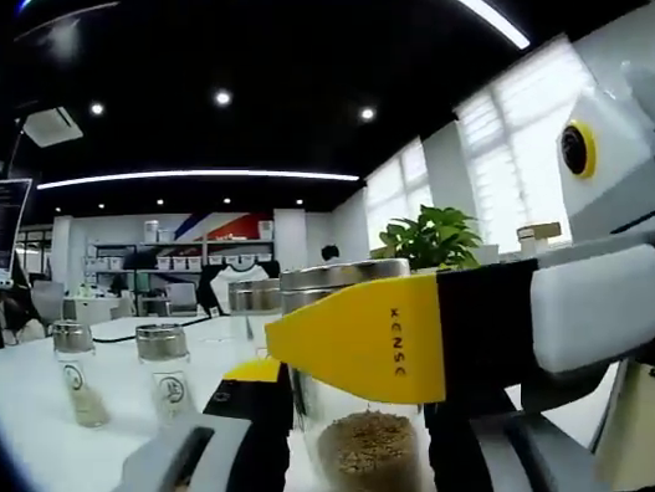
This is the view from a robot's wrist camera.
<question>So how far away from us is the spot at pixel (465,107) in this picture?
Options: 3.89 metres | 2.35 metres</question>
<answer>2.35 metres</answer>
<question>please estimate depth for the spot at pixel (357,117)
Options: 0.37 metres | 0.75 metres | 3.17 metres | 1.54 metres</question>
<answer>3.17 metres</answer>
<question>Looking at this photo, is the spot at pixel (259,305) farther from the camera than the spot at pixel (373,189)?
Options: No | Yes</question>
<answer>No</answer>
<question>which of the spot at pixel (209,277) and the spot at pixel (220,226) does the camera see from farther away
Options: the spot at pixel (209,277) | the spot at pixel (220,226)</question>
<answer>the spot at pixel (220,226)</answer>
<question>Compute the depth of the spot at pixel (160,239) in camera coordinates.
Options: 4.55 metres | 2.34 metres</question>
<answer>4.55 metres</answer>
